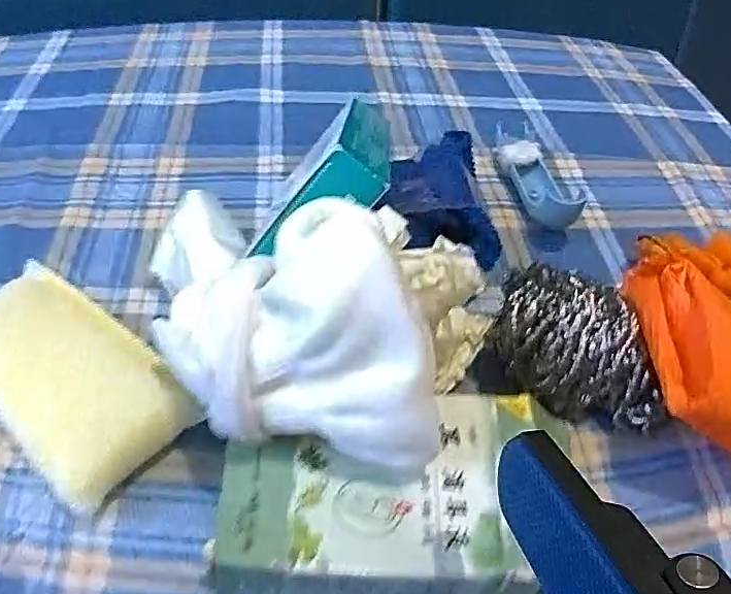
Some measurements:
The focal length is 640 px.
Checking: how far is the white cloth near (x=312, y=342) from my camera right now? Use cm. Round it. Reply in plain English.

Along the camera's viewing axis, the white cloth near (x=312, y=342) is 14 centimeters out.

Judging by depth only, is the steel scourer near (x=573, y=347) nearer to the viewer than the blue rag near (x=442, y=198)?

Yes.

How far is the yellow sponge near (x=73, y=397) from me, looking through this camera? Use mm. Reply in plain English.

Relative to the camera, the yellow sponge near (x=73, y=397) sits at a depth of 169 millimeters.

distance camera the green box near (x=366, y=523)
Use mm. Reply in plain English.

The estimated depth of the green box near (x=366, y=523) from the camera is 153 millimeters.

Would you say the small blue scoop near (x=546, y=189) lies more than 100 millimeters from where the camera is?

Yes.

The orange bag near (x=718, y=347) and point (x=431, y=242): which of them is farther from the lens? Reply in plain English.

Of the orange bag near (x=718, y=347) and point (x=431, y=242), the one sitting further away is point (x=431, y=242).

